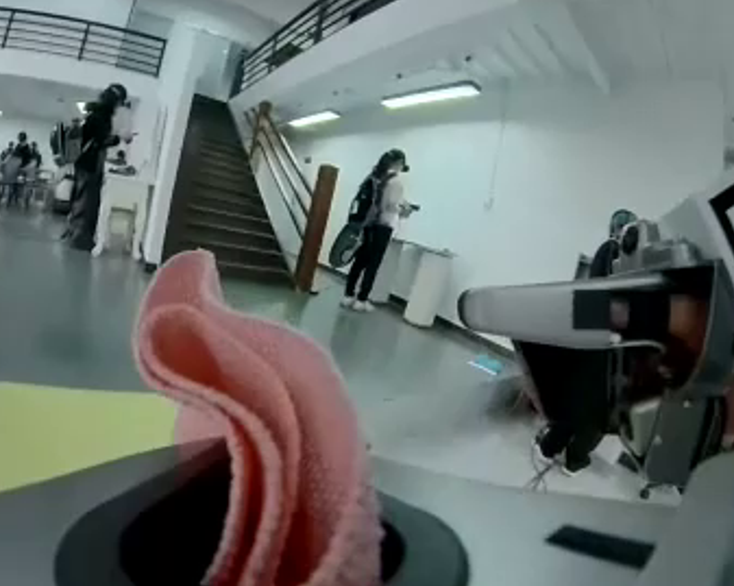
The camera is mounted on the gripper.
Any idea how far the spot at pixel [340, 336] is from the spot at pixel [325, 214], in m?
Around 1.249 m, point to point.

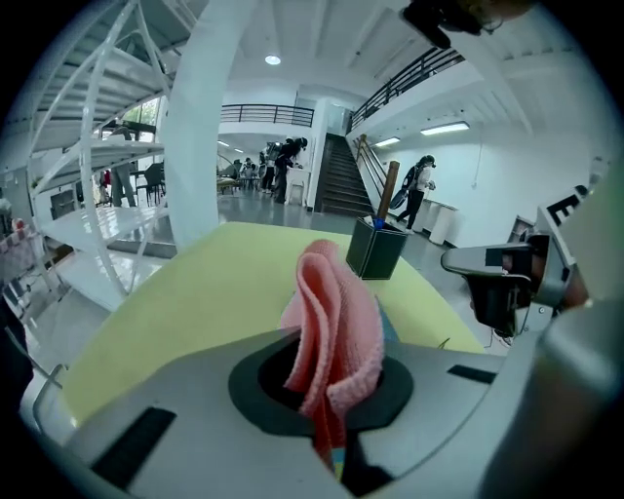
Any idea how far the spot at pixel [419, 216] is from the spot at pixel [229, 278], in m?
Around 3.655 m, point to point.

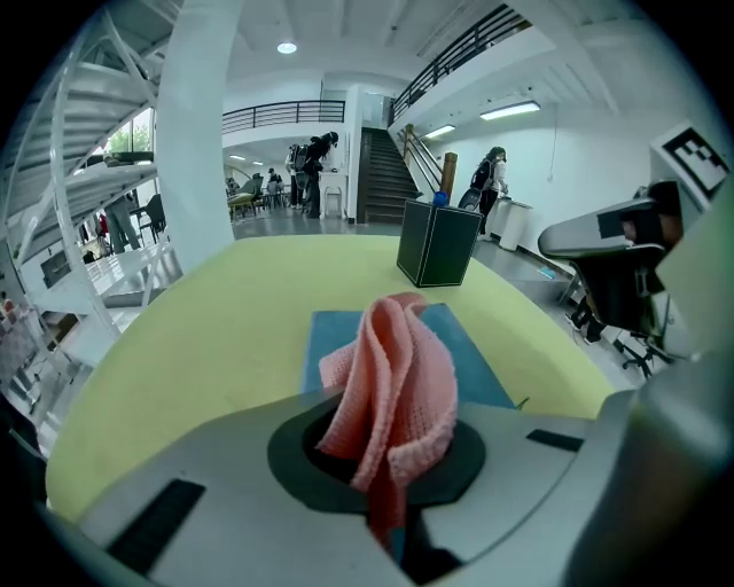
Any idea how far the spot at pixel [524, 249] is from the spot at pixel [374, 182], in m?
Around 2.971 m, point to point.

